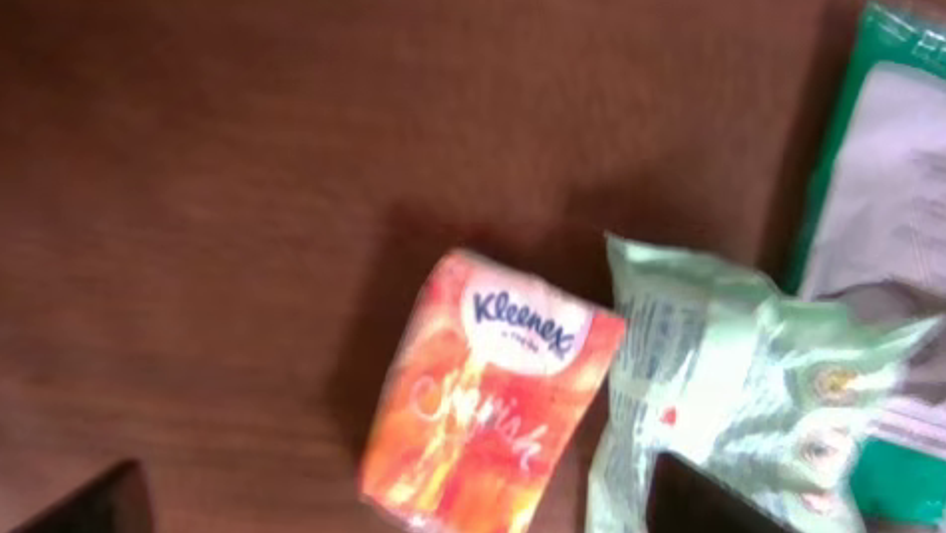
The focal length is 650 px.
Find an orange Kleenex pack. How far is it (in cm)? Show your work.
Position in the image: (509, 345)
Edges: (419, 532), (539, 278)
Size in pixels = √((539 − 419)² + (532 − 278)²) = 281 px
Actual size ≈ 7.8 cm
Depth = focal length × actual size / size in pixels = 650 × 7.8 / 281 = 18.0 cm
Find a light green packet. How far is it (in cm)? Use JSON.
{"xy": [752, 378], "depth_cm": 16.8}
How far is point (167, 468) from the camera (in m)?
0.200
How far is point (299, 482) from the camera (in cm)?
20.2
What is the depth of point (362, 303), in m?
0.204
